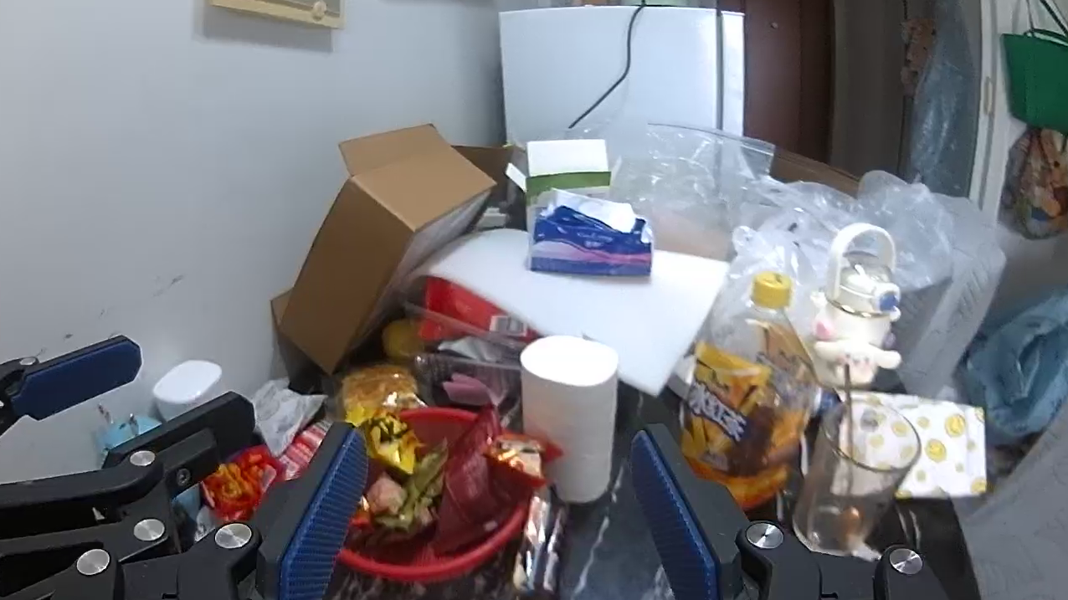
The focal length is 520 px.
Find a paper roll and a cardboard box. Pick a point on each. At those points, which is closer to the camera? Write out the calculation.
Paper roll: pixel (567, 373), depth ≈ 37.5 cm
Cardboard box: pixel (409, 195), depth ≈ 51.6 cm
Depths: 37.5 < 51.6
Closer: paper roll
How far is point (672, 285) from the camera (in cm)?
56.9
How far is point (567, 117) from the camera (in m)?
1.011
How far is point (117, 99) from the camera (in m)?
0.349
